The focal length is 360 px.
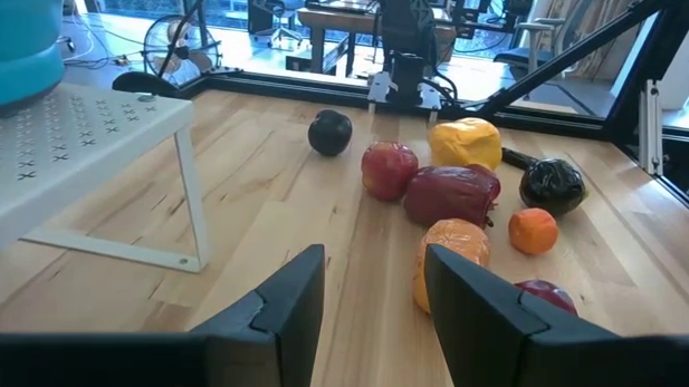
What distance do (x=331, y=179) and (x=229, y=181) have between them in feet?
0.379

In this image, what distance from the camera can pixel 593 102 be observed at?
324.1 centimetres

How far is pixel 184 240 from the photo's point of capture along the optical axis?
31.8 cm

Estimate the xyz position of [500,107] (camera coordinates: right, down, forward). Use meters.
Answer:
(0.268, -0.147, 0.617)

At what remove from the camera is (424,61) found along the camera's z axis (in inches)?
23.30

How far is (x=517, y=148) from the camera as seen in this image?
54.9 centimetres

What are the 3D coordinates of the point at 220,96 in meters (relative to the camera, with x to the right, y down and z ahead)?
(-0.219, -0.172, 0.642)

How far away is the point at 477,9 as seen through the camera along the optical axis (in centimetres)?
210.6

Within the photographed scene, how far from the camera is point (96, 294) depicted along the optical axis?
26.1 cm

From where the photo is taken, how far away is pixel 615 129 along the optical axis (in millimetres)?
592

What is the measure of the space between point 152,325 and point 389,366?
0.161 meters

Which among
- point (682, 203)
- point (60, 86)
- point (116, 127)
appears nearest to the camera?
point (116, 127)

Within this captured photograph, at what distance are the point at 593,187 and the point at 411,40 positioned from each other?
33.2 cm

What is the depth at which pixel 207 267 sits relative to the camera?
0.294 metres

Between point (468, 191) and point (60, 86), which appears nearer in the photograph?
point (60, 86)

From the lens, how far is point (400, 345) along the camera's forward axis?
246 mm

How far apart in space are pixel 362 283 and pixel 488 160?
232 millimetres

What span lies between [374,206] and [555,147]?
0.361 metres

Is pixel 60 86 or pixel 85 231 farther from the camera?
pixel 85 231

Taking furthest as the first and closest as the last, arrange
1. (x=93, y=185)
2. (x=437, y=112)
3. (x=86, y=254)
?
1. (x=437, y=112)
2. (x=86, y=254)
3. (x=93, y=185)

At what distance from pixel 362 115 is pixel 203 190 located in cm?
32.0

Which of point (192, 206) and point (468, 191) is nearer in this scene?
point (192, 206)

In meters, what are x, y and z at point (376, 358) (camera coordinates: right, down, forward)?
(0.021, 0.109, 0.236)
